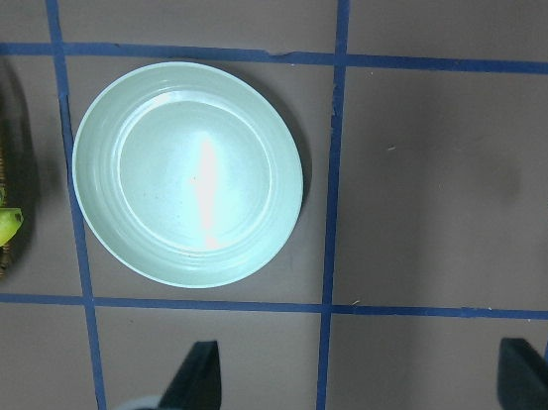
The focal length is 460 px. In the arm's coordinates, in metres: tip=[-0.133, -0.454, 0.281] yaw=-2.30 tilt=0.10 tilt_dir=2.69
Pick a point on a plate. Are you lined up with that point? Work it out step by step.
Plate: at (188, 167)
Where the gripper would land: (334, 185)
Gap right in the picture ~ -0.132 m
Gap up in the picture ~ 0.022 m
Picture right, in the arm's axes = (cos(yaw), sin(yaw)) = (cos(-2.30), sin(-2.30)) = (-0.666, -0.746)
Picture up, in the arm's axes = (-sin(yaw), cos(yaw)) = (0.746, -0.666)
Move = gap right * picture right + gap up * picture up = -0.132 * (-0.666, -0.746) + 0.022 * (0.746, -0.666) = (0.104, 0.084) m
Goal = tip + move = (-0.133, -0.454) + (0.104, 0.084) = (-0.029, -0.370) m
Length of the move = sqrt(0.104**2 + 0.084**2) = 0.134 m
Lined up (within 0.02 m)? 0.134 >= 0.02, so no
